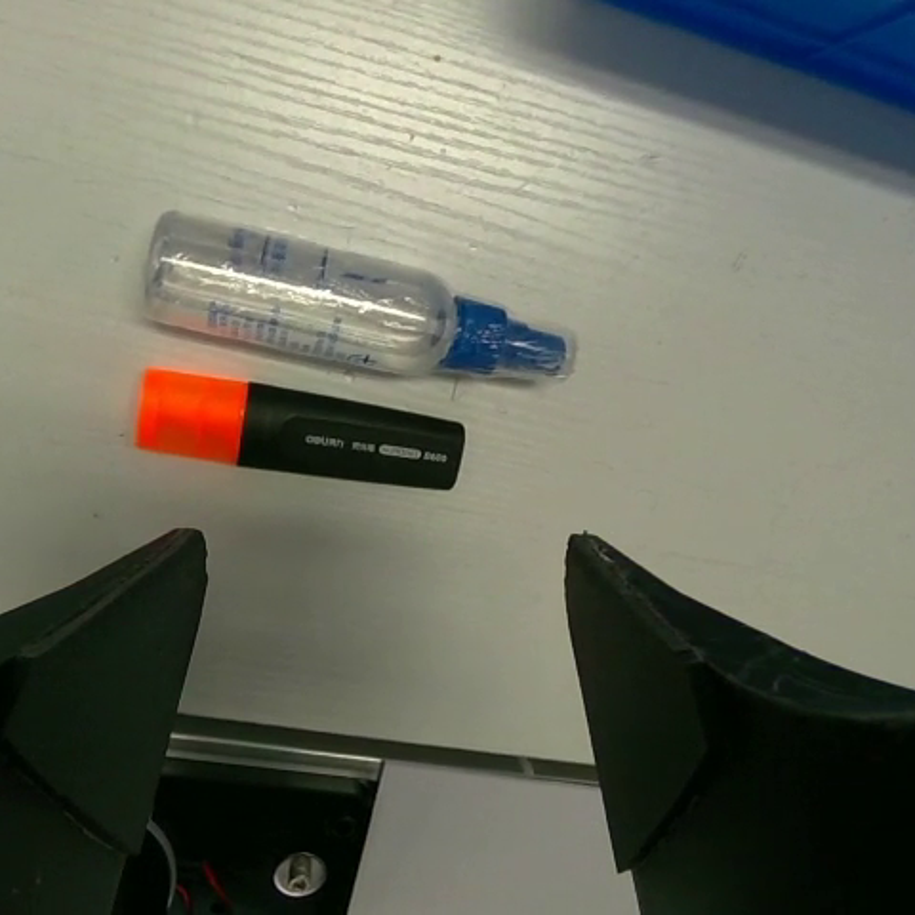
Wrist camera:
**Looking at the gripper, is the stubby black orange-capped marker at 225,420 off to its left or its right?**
Left.

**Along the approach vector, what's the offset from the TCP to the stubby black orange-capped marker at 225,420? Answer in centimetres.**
Around 7.6 centimetres.

